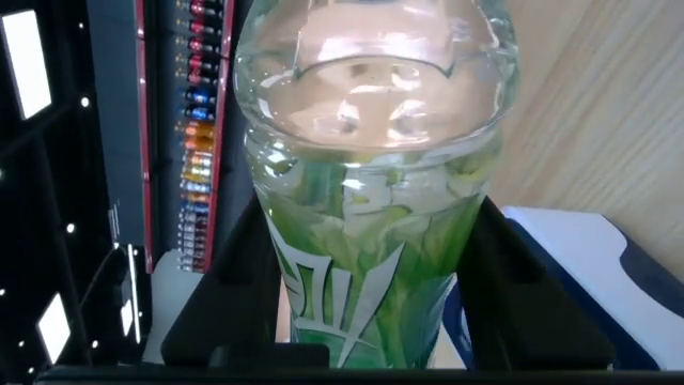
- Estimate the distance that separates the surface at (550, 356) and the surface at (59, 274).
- About 342.9 centimeters apart.
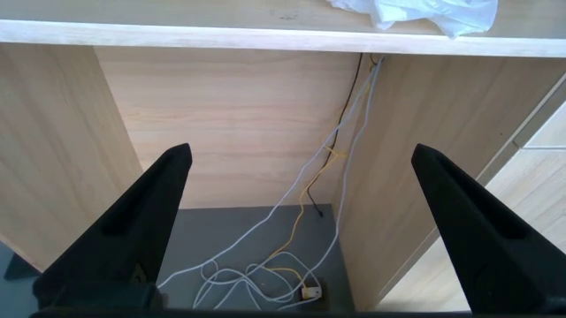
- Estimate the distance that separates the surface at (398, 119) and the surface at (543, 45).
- About 43.6 centimeters apart.
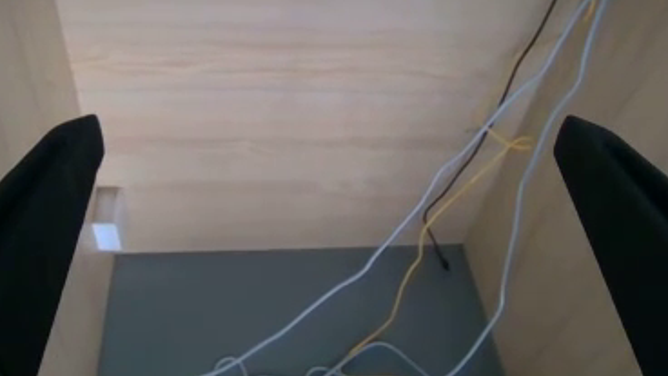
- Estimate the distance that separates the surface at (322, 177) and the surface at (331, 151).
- About 6.4 centimeters apart.
